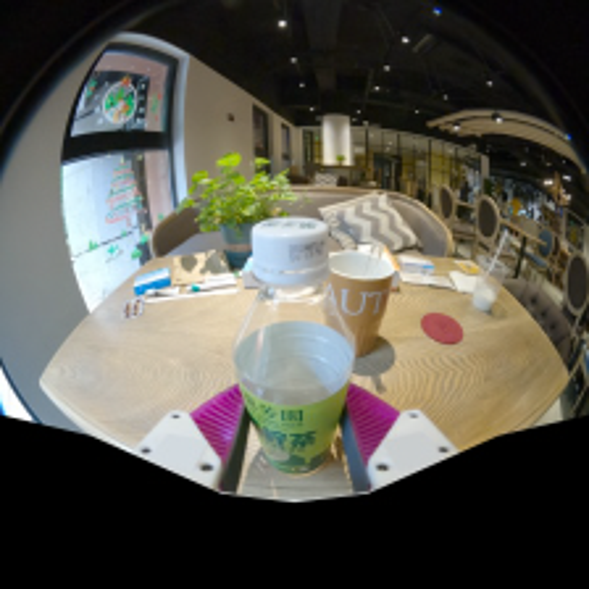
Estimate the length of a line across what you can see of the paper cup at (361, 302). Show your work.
True size ≈ 14.0 cm
Edge pixels: (361, 253), (361, 353)
Size in the image = 353 − 253 = 100 px
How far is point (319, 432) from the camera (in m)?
0.10
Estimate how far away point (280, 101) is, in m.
3.59
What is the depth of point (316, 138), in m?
5.03
